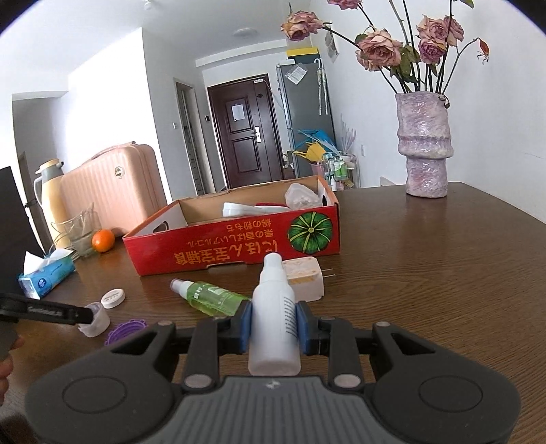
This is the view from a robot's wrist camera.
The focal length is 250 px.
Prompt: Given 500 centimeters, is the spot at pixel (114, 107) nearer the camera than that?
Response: yes

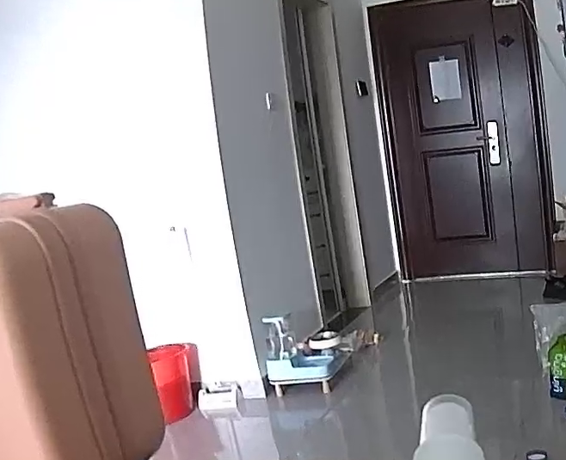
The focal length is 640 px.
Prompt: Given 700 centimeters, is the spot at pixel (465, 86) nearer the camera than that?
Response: yes

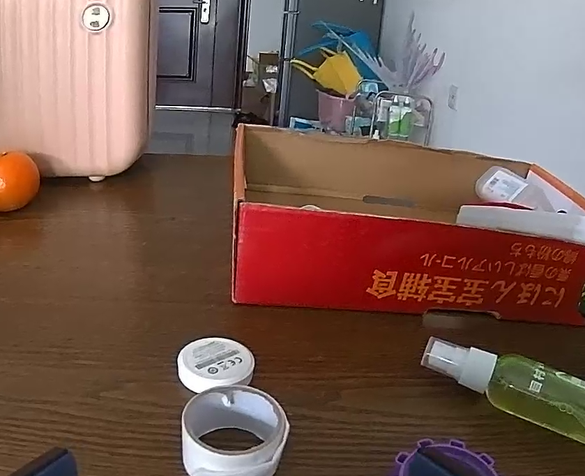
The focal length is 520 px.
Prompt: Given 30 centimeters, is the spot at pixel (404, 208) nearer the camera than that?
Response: no

